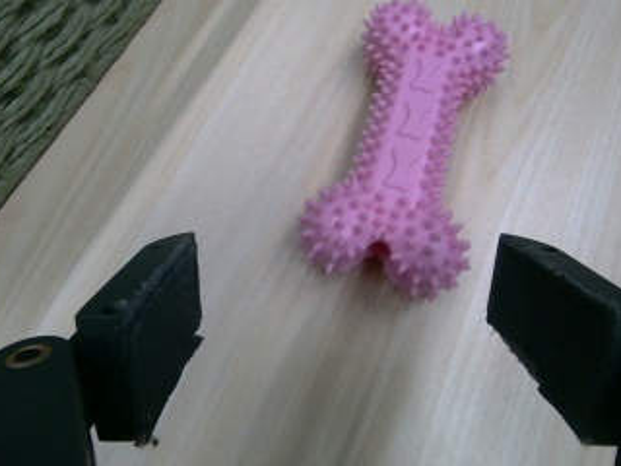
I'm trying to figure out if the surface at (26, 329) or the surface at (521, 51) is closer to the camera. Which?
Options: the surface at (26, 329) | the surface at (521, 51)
the surface at (26, 329)
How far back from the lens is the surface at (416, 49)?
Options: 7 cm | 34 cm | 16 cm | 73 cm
16 cm
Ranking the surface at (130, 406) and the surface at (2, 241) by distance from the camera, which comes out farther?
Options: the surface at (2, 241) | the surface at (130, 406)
the surface at (2, 241)
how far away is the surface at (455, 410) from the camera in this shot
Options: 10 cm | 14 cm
14 cm
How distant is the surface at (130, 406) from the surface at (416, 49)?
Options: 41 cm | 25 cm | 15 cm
15 cm
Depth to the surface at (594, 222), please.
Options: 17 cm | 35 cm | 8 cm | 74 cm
17 cm
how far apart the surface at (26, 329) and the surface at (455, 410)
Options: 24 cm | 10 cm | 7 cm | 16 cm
16 cm
